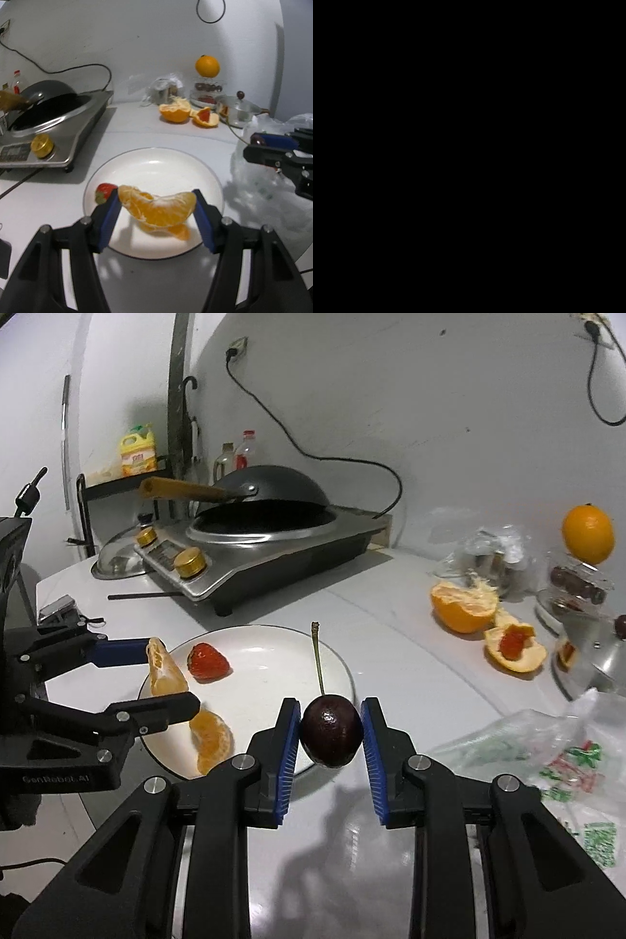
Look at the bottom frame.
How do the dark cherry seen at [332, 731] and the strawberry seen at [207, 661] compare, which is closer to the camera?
the dark cherry

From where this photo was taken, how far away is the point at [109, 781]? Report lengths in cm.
8.9 centimetres

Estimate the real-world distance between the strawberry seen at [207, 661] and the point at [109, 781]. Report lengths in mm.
178 millimetres

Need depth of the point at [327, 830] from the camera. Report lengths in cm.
16.5 centimetres

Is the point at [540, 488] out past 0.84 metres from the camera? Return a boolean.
false

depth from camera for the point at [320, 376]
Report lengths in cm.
55.6 centimetres

